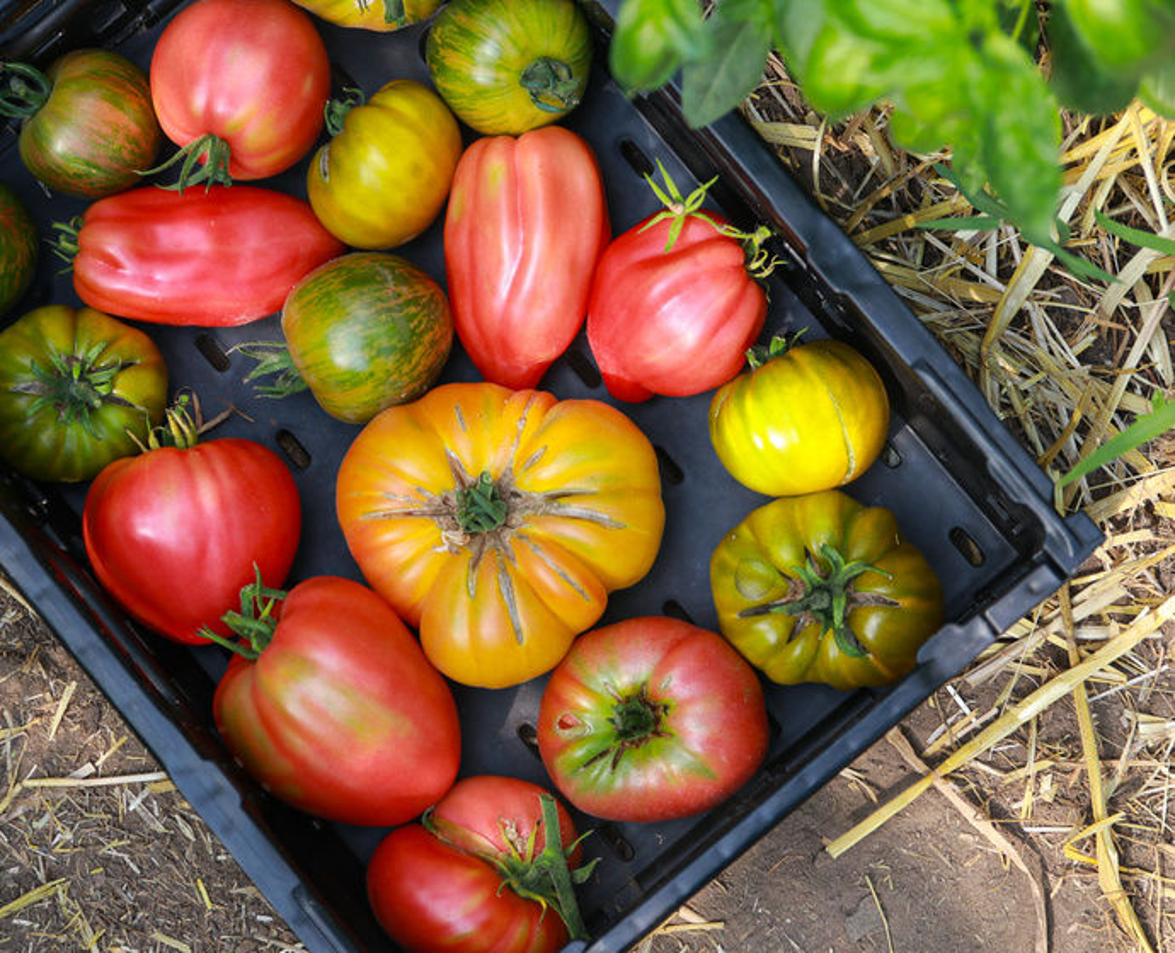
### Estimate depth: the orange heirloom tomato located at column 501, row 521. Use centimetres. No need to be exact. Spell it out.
fifty-three centimetres

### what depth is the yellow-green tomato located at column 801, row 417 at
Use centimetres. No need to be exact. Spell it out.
fifty-four centimetres

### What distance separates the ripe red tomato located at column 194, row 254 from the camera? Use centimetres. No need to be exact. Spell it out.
fifty-seven centimetres

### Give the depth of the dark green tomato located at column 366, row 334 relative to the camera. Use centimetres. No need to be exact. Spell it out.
fifty-five centimetres

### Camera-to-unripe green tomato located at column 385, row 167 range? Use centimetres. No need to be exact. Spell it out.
fifty-six centimetres

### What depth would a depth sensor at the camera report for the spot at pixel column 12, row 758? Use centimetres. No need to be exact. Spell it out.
sixty-four centimetres

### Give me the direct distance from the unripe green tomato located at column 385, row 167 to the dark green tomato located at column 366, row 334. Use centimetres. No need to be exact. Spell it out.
seven centimetres

